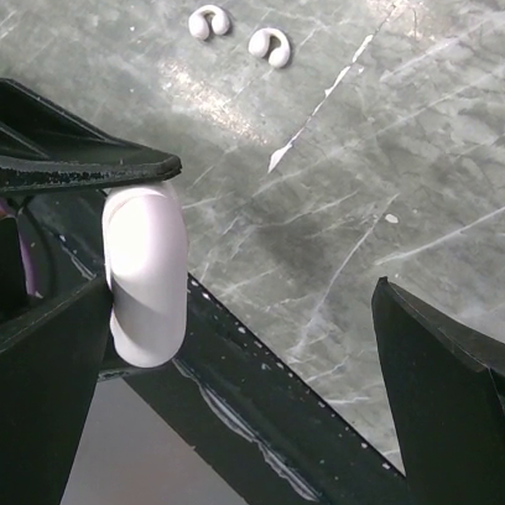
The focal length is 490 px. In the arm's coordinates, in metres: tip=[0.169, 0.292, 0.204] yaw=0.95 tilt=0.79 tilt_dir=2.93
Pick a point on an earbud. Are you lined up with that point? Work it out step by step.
Earbud: at (260, 41)
Going straight down, the gripper lands at: (359, 214)
Offset right in the image ≈ -0.064 m
Offset up in the image ≈ 0.112 m
Image right, in the arm's axes = (cos(yaw), sin(yaw)) = (cos(0.95), sin(0.95)) = (0.582, 0.813)
Image up, in the arm's axes = (-sin(yaw), cos(yaw)) = (-0.813, 0.582)
Move = offset right × image right + offset up × image up = -0.064 × (0.582, 0.813) + 0.112 × (-0.813, 0.582) = (-0.128, 0.013) m
Goal = tip + move = (0.169, 0.292) + (-0.128, 0.013) = (0.041, 0.305) m
Length of the move = √((-0.128)² + 0.013²) = 0.129 m
Lined up (within 0.02 m)? 0.129 ≥ 0.02, so no
